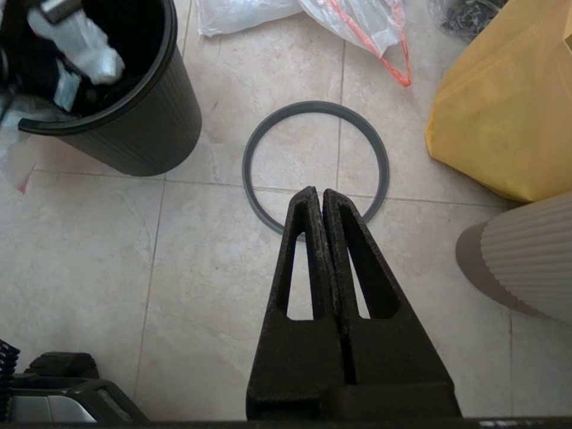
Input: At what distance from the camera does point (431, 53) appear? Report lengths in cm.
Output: Looks like 70.9 centimetres.
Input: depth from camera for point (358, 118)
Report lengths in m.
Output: Looks like 0.687 metres.
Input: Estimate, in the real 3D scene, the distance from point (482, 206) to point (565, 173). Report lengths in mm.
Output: They're about 220 millimetres apart.
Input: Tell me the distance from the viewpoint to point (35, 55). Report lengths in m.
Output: Roughly 0.403 metres.
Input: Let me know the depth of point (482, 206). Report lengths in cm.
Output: It's 66.3 centimetres away.
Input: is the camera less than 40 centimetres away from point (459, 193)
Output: no
